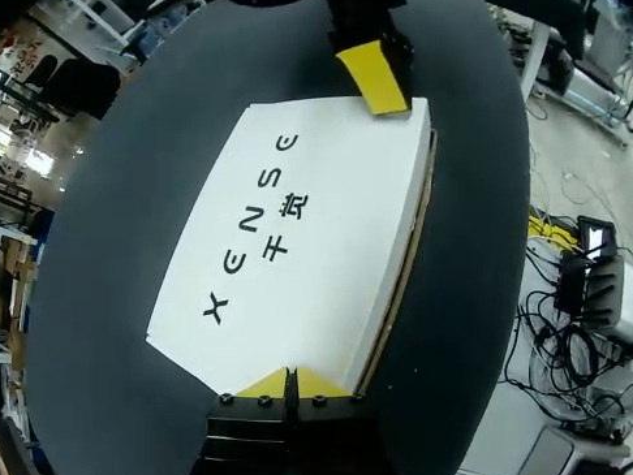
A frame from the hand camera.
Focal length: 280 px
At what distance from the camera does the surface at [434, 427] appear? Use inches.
The camera is 5.3 inches from the surface at [434, 427].
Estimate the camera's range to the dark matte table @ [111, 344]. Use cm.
Somewhere near 22.6 centimeters.
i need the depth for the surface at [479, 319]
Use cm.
It's 15.1 centimeters away.
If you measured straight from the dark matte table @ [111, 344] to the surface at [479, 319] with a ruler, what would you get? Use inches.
~13.8 inches
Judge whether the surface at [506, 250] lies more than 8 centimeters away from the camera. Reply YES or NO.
YES.
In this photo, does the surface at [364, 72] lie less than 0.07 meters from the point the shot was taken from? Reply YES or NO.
NO.
